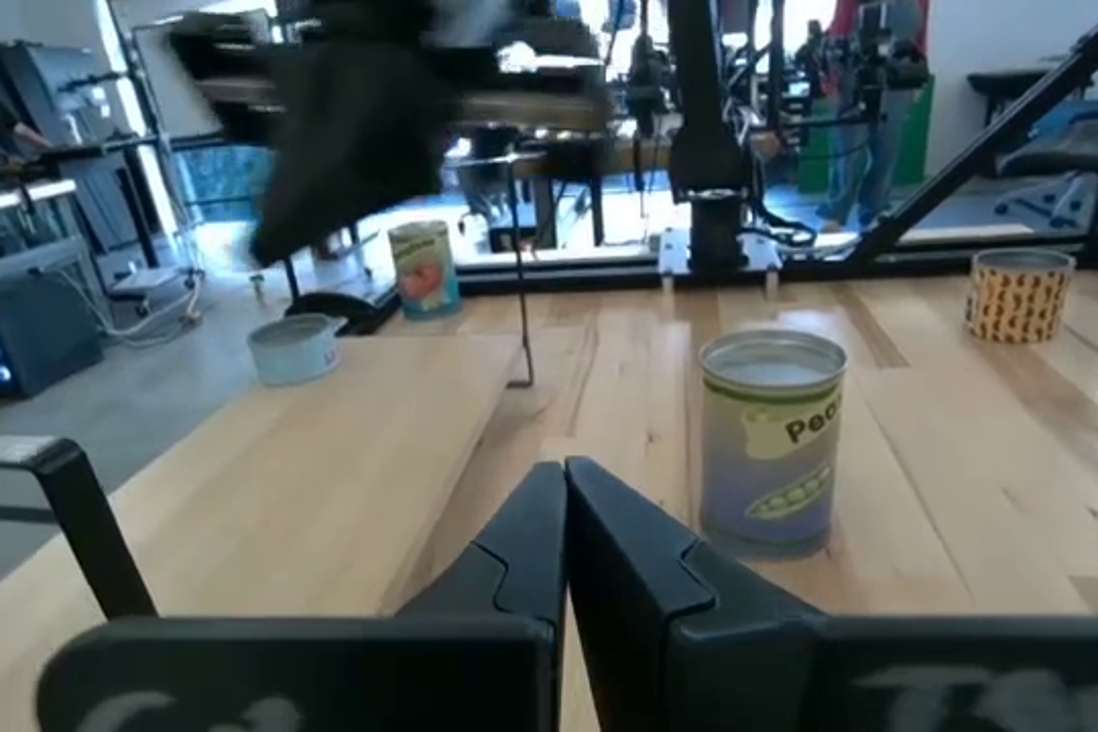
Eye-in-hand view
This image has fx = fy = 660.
Prompt: Tell me the distance from the camera to the blue-labelled can at (773, 369).
(A) 6.9 cm
(B) 31.0 cm
(C) 18.8 cm
(D) 11.4 cm
Response: B

Prompt: will need to grip the blue-labelled can at (773, 369), how wide is it
(A) 8.4 cm
(B) 6.0 cm
(C) 4.2 cm
Response: B

Prompt: In the real world, how long is the blue-labelled can at (773, 369)?
(A) 11.3 cm
(B) 27.2 cm
(C) 17.5 cm
Response: A

